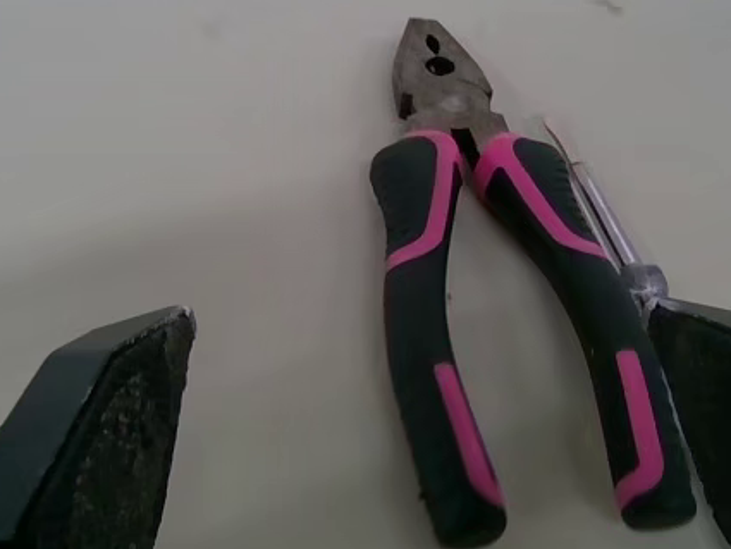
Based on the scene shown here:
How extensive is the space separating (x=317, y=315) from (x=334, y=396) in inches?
0.78

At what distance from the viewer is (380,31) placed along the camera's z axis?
0.722 feet

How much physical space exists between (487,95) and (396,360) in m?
0.09

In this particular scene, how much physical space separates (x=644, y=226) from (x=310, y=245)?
85 mm

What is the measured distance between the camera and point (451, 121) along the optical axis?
175 mm

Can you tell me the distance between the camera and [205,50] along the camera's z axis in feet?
0.67

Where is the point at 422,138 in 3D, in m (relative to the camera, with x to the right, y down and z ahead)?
(0.014, -0.034, 0.167)

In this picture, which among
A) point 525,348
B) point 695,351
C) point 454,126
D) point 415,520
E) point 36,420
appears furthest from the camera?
point 454,126

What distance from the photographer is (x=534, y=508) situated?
0.402 feet

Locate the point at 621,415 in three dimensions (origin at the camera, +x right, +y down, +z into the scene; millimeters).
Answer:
(46, 25, 121)

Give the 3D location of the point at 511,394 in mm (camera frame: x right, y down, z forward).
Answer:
(29, 24, 137)

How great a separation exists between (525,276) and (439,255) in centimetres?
2.6

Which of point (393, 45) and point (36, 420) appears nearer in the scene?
point (36, 420)

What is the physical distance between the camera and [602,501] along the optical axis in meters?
0.12

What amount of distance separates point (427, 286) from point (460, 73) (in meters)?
0.08

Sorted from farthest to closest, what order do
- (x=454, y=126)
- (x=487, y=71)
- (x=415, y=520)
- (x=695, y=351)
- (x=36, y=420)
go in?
(x=487, y=71)
(x=454, y=126)
(x=415, y=520)
(x=695, y=351)
(x=36, y=420)

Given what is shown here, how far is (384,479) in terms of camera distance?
0.405 feet

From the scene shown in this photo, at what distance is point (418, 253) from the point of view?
0.14m

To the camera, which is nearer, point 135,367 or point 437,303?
point 135,367

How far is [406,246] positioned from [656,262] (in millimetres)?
65

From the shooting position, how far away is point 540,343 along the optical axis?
0.474 feet

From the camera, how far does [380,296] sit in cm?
14.9

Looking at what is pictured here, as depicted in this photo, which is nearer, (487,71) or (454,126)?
(454,126)
